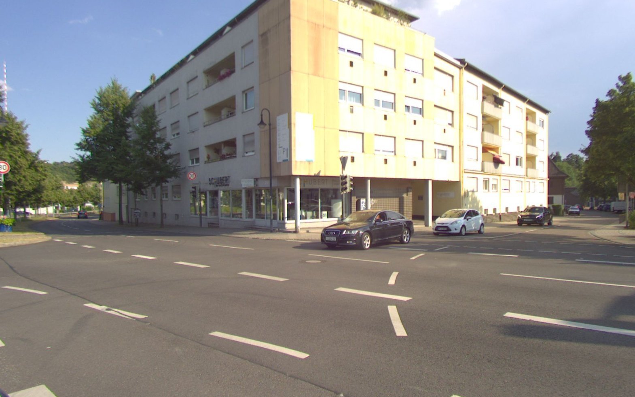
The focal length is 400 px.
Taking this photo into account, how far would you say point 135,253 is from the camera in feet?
47.6

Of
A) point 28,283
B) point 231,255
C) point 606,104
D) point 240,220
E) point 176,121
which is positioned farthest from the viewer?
point 176,121

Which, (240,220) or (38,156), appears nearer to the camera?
(240,220)

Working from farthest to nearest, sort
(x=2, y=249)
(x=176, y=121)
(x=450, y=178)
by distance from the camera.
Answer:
1. (x=176, y=121)
2. (x=450, y=178)
3. (x=2, y=249)

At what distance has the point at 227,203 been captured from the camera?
29659mm

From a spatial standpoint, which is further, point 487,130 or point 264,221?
point 487,130

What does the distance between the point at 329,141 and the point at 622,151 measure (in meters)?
14.2

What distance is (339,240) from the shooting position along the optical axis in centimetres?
1462

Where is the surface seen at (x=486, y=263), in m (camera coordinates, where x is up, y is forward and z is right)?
(-1.67, 10.59, 4.49)

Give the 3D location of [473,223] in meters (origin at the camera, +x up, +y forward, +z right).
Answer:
(-1.32, 22.12, 8.64)

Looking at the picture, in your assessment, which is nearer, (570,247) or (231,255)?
(231,255)

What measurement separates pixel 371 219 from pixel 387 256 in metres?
4.75

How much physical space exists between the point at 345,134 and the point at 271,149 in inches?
173

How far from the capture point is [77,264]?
446 inches

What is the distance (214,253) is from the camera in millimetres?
13995

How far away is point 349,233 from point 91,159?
3629cm

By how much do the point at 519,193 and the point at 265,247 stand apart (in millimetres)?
37476

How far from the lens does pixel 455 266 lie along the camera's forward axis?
1027cm

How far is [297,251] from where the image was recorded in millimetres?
13990

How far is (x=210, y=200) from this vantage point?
31.6 meters

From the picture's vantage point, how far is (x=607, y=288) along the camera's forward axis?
23.6 feet

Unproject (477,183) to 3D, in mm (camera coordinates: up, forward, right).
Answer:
(1296, 35710, 14281)

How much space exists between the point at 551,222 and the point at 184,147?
31779mm
